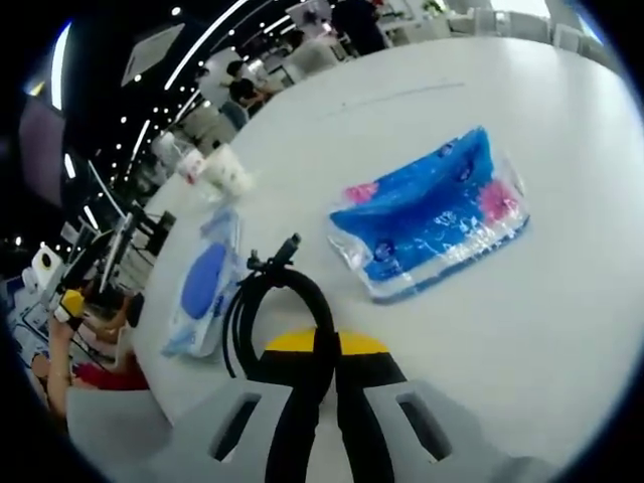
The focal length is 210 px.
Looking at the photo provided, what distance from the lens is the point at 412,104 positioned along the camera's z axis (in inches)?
9.72

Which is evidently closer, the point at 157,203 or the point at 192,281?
the point at 192,281

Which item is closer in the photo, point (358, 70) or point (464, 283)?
point (464, 283)

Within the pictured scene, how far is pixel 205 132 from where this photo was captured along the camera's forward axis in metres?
3.922

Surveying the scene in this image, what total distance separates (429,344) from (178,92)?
5768mm

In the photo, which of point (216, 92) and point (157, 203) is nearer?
point (157, 203)

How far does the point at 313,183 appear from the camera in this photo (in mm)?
243

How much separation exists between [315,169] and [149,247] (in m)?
1.758

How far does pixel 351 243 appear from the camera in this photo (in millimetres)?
134

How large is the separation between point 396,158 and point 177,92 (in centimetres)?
565.4

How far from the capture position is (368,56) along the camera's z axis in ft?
1.941

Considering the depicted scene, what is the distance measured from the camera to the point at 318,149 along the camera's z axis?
0.943 feet

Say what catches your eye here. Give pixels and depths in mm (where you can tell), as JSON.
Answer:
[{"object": "blue bag", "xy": [202, 292], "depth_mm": 215}, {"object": "tissue pack", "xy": [435, 216], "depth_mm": 134}, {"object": "white table", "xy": [523, 332]}, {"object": "cup", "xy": [227, 171], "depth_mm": 301}, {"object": "coiled black cable", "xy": [270, 308]}]

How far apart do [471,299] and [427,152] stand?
14.5 centimetres

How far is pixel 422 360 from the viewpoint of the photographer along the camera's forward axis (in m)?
0.098

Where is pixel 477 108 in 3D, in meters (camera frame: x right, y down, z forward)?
(0.189, -0.162, 0.180)

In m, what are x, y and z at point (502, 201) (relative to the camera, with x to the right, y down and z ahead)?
(0.127, -0.026, 0.114)

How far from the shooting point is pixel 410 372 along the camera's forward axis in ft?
0.318
